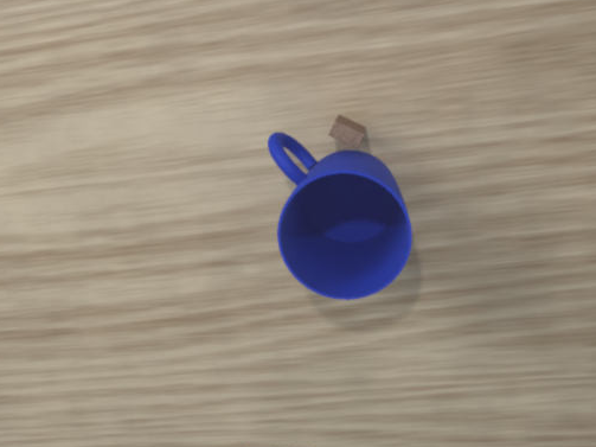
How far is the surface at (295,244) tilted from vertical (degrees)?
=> 1°
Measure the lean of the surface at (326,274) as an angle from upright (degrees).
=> 1°
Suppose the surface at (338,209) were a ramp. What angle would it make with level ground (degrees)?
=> 0°
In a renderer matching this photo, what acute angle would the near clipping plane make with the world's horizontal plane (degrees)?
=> 17°
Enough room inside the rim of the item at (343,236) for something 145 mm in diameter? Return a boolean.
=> False
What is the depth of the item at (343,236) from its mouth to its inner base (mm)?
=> 109 mm
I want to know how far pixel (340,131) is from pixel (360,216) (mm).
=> 93 mm
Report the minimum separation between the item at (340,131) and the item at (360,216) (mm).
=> 6 mm
